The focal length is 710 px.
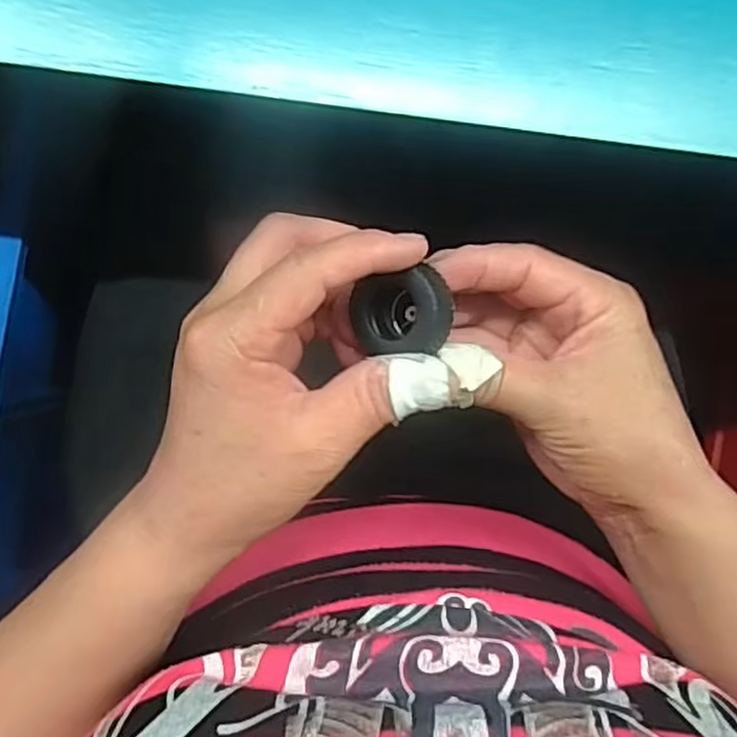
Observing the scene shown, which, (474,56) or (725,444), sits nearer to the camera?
(474,56)

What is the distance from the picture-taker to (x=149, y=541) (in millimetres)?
252

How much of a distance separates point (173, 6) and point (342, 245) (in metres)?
0.108

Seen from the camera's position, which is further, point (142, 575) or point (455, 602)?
point (455, 602)

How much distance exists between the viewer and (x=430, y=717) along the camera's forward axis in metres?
0.225

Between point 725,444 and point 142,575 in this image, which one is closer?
point 142,575

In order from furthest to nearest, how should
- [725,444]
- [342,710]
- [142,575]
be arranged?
[725,444] → [142,575] → [342,710]

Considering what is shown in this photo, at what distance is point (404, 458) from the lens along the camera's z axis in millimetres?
455

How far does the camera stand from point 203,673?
0.253 meters

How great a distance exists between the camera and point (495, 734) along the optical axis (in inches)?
8.70

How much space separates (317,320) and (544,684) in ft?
0.517

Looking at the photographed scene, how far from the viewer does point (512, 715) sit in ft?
0.747

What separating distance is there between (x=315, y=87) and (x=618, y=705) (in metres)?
0.235

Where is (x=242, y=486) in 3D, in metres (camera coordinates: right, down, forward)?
(-0.042, 0.039, 0.240)

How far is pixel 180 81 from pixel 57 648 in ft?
0.701

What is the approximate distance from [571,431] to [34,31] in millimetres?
237

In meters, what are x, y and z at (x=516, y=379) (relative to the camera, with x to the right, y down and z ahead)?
(0.055, 0.004, 0.264)

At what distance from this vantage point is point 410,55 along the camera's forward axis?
0.834ft

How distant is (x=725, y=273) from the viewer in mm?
611

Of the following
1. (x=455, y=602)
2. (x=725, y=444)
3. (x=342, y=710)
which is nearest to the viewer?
(x=342, y=710)

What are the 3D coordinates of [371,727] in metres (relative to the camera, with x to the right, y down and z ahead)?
(0.001, 0.110, 0.222)

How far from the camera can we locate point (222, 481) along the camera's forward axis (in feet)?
0.787

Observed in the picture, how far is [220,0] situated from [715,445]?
1.788 feet
